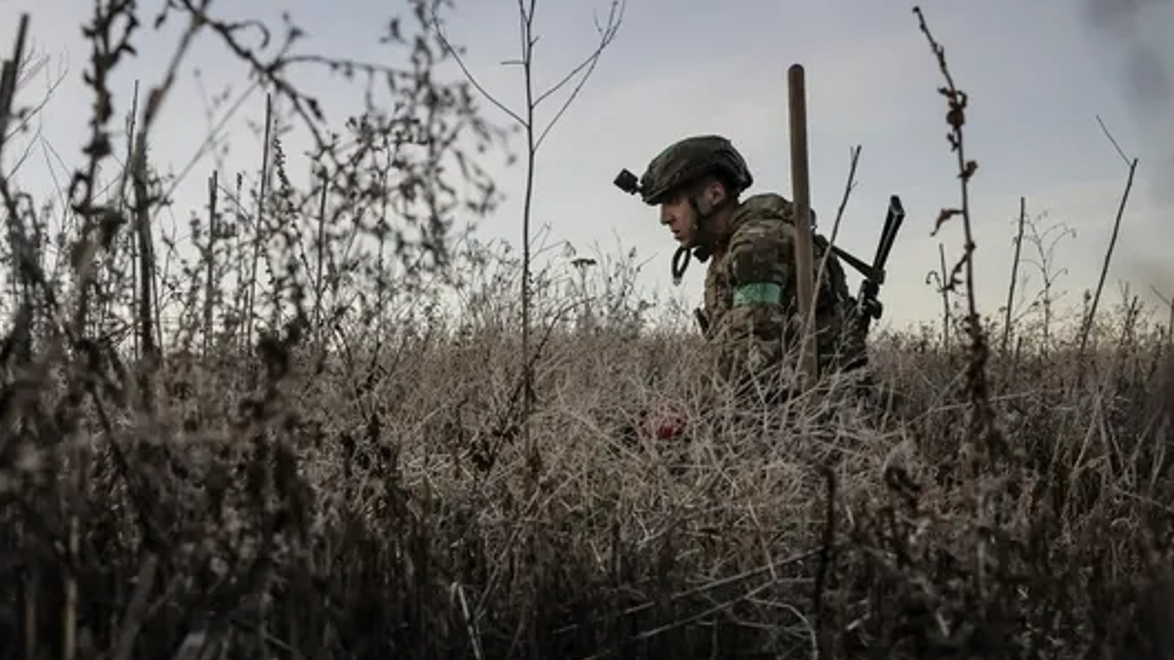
<question>What's the distance to the soldier from the camera position?</question>
<answer>About 4.22 meters.</answer>
<question>Give the depth of the spot at column 40, row 616 relative to the camera.</question>
<answer>About 1.90 meters.</answer>
<question>Relative to the camera, is the long wooden handle farther off than the spot at column 204, row 621?</question>
<answer>Yes.</answer>
<question>How long would a straight line from the soldier seen at column 749, row 269 to the long wooden handle seen at column 802, row 224 be?</question>
<answer>About 0.35 meters.</answer>
